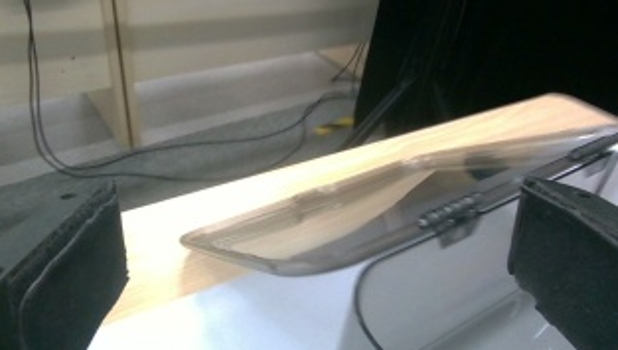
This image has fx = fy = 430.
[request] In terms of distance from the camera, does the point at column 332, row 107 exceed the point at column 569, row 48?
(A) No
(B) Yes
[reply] (B) Yes
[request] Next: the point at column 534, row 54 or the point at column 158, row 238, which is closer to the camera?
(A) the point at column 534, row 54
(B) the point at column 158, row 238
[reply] (B) the point at column 158, row 238
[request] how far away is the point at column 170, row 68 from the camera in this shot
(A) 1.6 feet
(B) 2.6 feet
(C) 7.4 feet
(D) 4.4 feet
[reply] (D) 4.4 feet
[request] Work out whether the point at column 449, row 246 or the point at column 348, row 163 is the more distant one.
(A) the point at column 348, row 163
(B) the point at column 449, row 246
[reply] (A) the point at column 348, row 163
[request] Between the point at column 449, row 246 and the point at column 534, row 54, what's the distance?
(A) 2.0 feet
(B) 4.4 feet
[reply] (B) 4.4 feet
